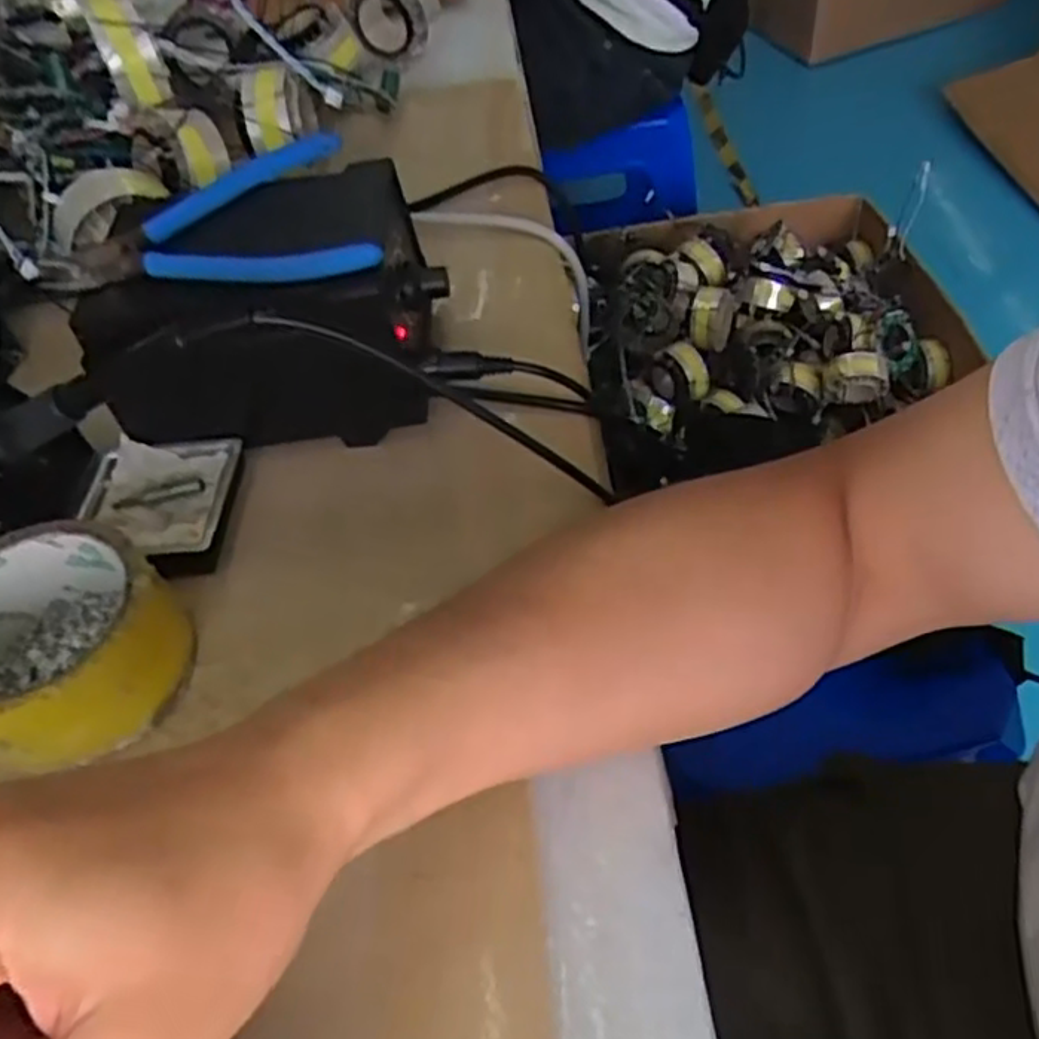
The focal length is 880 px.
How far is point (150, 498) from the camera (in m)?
0.393
